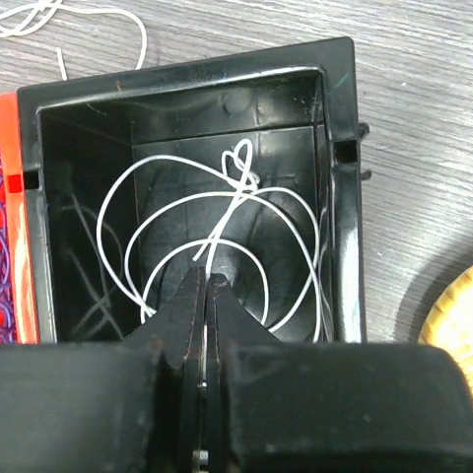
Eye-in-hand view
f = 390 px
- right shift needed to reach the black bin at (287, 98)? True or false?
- true
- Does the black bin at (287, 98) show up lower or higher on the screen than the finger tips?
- higher
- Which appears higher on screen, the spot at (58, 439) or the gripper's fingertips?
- the gripper's fingertips
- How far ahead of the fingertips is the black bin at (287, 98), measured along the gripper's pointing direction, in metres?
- 0.048 m
